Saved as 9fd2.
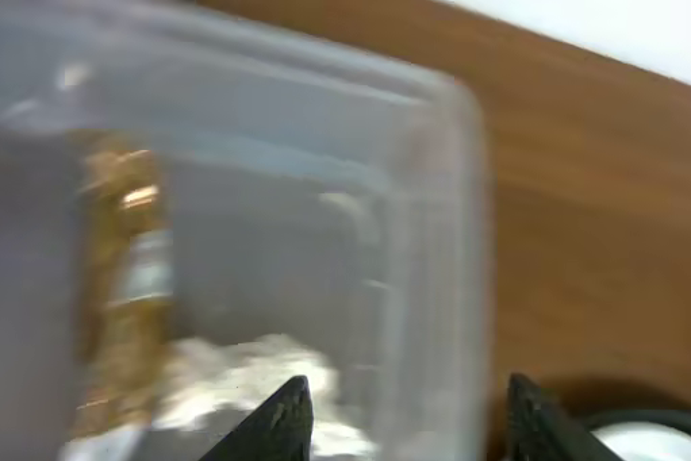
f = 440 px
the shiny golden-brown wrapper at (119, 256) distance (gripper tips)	0.179m
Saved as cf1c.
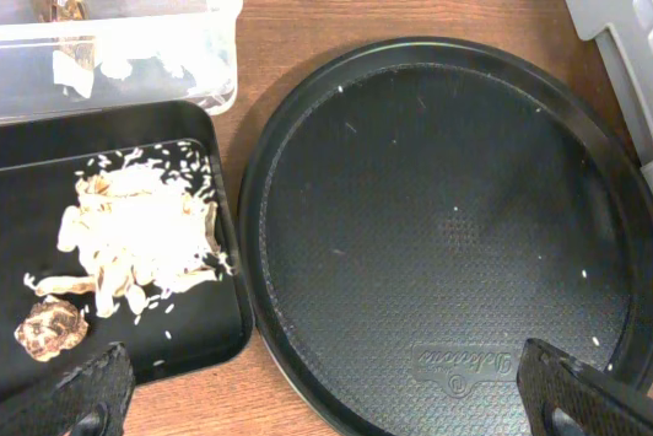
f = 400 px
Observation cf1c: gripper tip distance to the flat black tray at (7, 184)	0.312m
